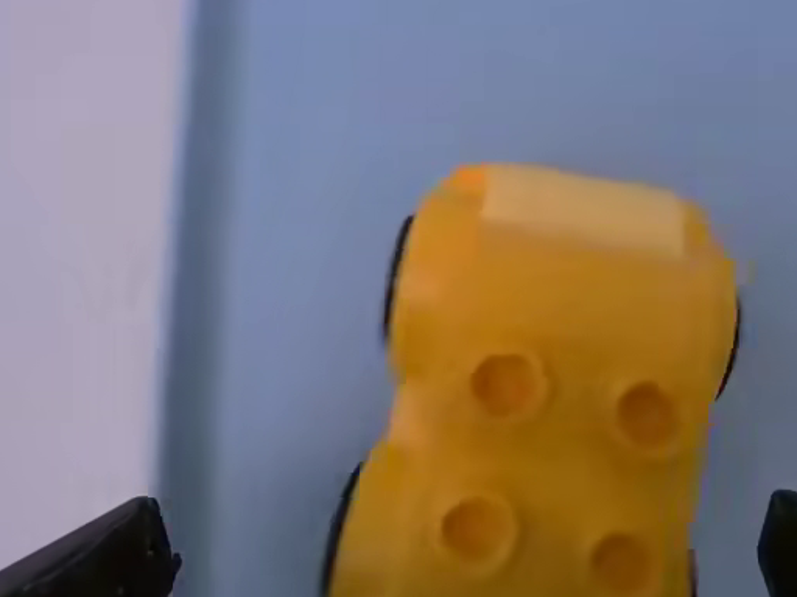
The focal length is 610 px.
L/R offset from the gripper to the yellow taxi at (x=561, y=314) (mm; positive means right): 11
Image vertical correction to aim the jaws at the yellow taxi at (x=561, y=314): up
